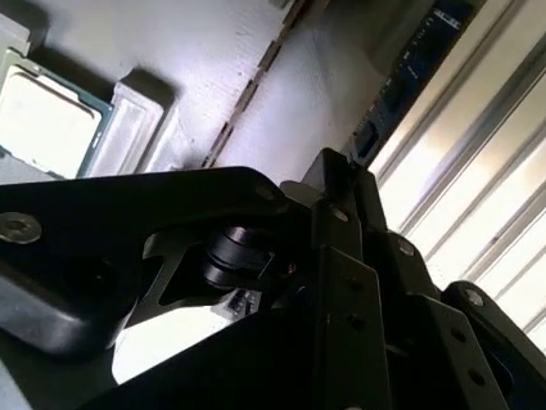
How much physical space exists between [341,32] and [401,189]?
0.066m

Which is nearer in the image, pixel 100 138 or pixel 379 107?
pixel 379 107

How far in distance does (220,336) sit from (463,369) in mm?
39

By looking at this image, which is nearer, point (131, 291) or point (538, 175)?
point (131, 291)

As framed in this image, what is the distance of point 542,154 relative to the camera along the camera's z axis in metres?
0.185

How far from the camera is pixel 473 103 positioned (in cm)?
17.9

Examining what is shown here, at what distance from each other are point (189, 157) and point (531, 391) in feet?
0.455

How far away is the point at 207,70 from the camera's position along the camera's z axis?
177 mm

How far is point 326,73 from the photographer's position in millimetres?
174

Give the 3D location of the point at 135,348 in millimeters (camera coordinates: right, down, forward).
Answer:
(-66, 69, 251)

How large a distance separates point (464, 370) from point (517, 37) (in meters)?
0.133

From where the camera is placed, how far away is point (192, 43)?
0.173m

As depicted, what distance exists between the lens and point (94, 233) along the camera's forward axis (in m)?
0.081

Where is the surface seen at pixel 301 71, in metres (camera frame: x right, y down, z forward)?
(0.010, -0.046, 0.174)

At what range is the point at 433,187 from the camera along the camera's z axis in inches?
7.70

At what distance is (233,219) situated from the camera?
104 mm

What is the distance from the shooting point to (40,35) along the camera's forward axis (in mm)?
173

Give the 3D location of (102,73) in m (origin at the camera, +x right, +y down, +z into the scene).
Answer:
(-0.059, -0.045, 0.181)

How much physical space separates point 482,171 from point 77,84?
15.2 cm

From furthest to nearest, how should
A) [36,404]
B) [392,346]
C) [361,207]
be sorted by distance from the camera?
[361,207], [392,346], [36,404]

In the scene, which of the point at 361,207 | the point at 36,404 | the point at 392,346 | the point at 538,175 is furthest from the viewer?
the point at 538,175

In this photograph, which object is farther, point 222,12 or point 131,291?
point 222,12

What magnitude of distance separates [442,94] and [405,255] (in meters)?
0.086
